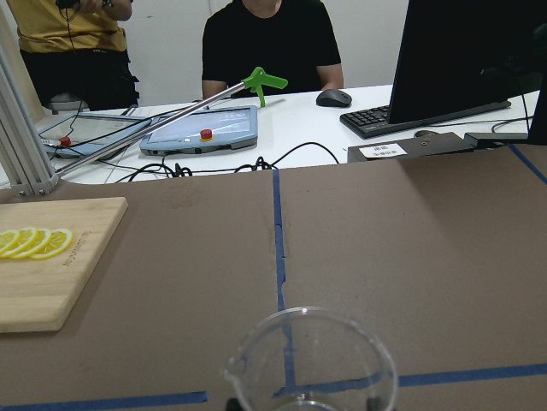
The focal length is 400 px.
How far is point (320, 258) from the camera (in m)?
0.485
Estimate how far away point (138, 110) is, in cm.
127.3
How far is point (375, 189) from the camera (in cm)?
60.0
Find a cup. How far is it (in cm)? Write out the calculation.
Position in the image: (310, 359)
Edge pixels: (229, 359), (391, 359)
Size in the image = 391 − 229 = 162 px
Physical size ≈ 14.6 cm
Distance from the camera = focal length × physical size / size in the image = 400 × 14.6 / 162 = 36.0 cm
